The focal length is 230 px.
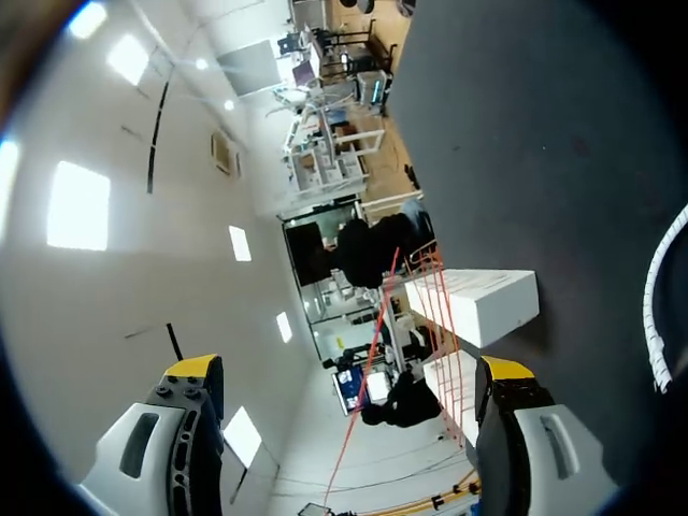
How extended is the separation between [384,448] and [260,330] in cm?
270.8

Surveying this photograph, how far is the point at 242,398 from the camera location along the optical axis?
2233 mm

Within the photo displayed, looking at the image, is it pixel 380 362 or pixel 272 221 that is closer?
pixel 380 362

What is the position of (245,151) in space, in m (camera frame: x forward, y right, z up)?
(4.466, -2.452, 2.631)

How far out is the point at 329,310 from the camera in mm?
6135

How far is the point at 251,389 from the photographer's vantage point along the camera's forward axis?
2524 millimetres

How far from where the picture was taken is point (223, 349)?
2273mm

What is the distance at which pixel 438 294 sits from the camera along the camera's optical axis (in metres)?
0.316

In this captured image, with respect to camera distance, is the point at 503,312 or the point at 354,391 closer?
the point at 503,312

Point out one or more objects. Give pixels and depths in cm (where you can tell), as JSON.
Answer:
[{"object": "tape", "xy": [654, 333]}, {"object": "block", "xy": [473, 303], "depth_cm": 21.9}]

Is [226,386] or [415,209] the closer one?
[415,209]

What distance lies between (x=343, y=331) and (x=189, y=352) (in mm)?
4754

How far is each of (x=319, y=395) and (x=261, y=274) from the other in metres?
2.806

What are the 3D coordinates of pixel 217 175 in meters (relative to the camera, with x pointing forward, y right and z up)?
(3.086, -2.181, 1.437)

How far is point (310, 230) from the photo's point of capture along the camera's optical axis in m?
2.234

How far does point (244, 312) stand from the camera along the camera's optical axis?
3.152m

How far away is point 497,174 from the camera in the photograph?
0.805 ft

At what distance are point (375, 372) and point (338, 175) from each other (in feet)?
12.276
